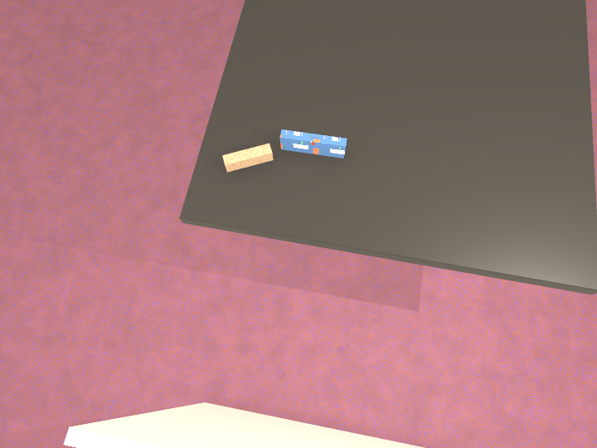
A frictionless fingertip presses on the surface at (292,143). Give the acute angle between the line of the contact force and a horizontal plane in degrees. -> 1°
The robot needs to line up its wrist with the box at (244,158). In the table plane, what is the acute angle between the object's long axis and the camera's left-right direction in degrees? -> 16°
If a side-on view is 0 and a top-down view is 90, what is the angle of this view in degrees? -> 70°
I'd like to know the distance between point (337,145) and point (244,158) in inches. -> 7 inches
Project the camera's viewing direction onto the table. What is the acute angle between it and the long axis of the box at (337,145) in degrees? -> 79°
